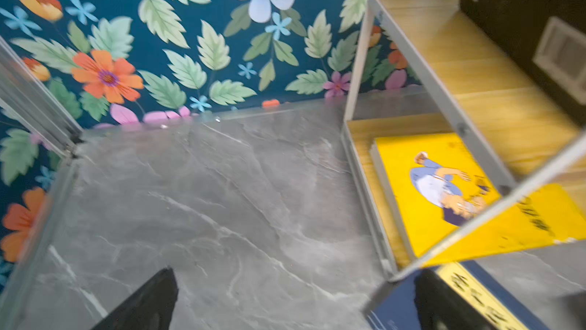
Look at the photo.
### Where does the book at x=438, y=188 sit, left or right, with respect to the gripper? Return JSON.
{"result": "right"}

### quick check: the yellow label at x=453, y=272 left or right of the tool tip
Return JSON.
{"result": "right"}

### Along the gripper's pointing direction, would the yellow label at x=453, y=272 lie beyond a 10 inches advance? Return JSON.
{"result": false}

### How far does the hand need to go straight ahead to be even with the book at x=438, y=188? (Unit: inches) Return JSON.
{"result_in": 6.8}

